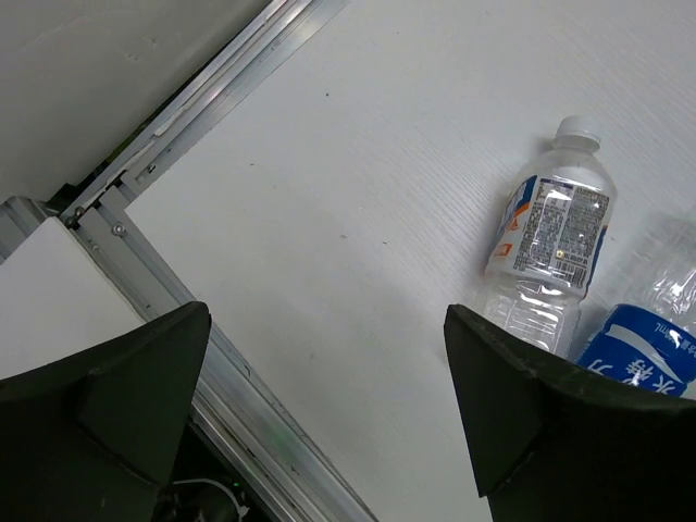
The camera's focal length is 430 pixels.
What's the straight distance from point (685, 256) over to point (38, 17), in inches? 20.1 in
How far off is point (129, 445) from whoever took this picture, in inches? 3.8 in
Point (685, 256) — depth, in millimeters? 332 mm
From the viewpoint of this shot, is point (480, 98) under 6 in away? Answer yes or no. No
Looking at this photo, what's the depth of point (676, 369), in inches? 10.7 in
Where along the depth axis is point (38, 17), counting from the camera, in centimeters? 29.4 cm
